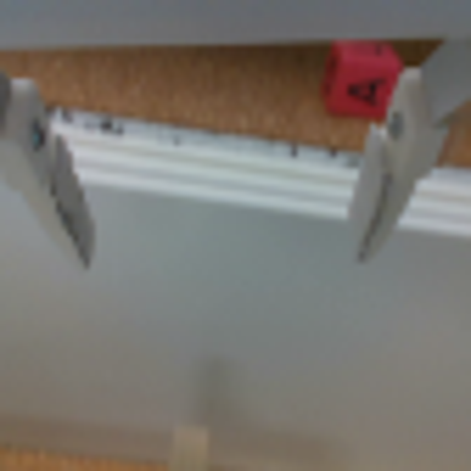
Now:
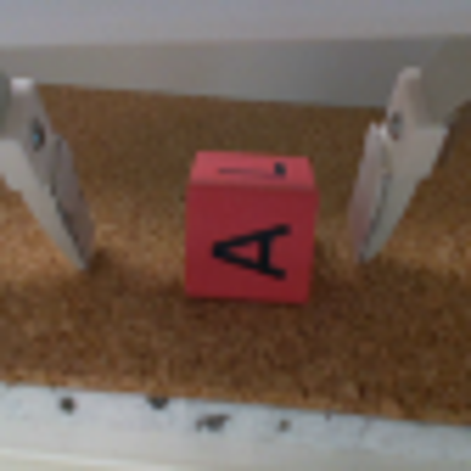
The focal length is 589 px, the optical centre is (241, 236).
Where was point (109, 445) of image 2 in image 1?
[315, 173]
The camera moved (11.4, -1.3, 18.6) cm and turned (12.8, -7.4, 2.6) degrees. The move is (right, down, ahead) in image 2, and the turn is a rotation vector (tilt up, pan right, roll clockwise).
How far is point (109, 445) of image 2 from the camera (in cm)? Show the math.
Same point in image 1: (315, 173)
Lens distortion: small
With the camera's turn undone = (315, 173) rotated by (-12.8, 7.4, -2.6) degrees = (394, 300)
Shift in x = 394 - 109 = 285 px
Pixels from centre = 394 - 241 = 153 px
Depth = (focal length × move right - pixels from centre × move ahead) / shift = (589 × 11.4 - 153 × 18.6) / 285 = (6714.6 - 2845.8) / 285 = 3868.8 / 285 = 13.6 cm
